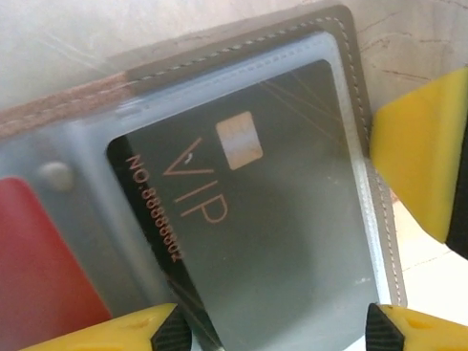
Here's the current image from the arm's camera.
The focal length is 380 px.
Range to the grey card holder at (356, 52)? Answer: 102 millimetres
fingers to the black credit card at (263, 239) how far Answer: 21 millimetres
Please say if the grey card holder at (356, 52) is on the left or right of the tool. Answer: Right
Need to know: does aligning with the red credit card at (23, 257) require a leftward move of the jaws? Answer: Yes
